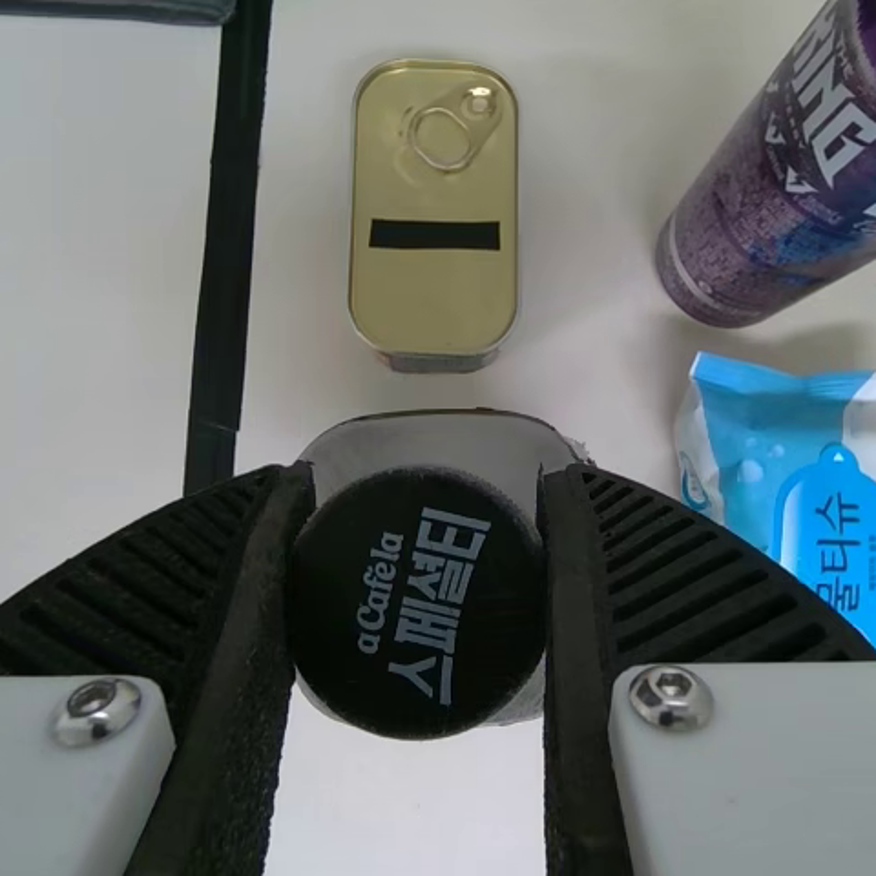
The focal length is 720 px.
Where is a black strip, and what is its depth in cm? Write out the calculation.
Location: (223, 311)
Edge pixels: (207, 245), (253, 249)
Size in the image = √((253 − 207)² + (249 − 245)²) = 46 px
Actual size ≈ 1.8 cm
Depth = focal length × actual size ÷ size in the image = 720 × 1.8 ÷ 46 = 28.2 cm
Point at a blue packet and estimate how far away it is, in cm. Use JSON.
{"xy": [814, 466], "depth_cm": 22.4}
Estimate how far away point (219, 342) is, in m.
0.278
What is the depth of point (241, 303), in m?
0.279
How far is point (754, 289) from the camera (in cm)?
23.5
